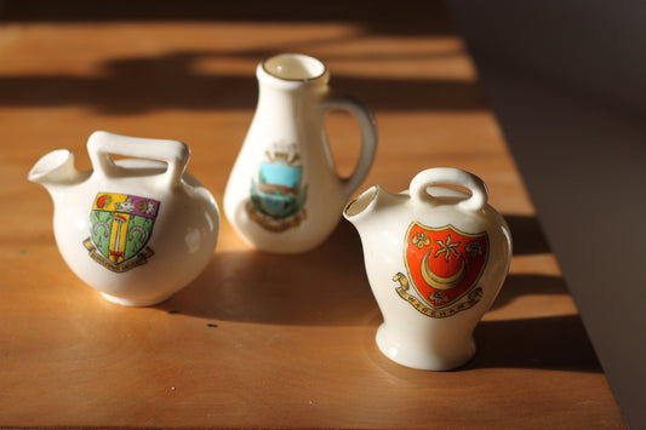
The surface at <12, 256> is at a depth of 41.5cm.
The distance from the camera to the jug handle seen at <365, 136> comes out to 40.7cm.
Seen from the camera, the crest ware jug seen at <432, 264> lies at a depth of 35.4cm.
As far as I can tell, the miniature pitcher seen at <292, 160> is 40.1cm from the camera.
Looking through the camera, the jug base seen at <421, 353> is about 37.3cm away.
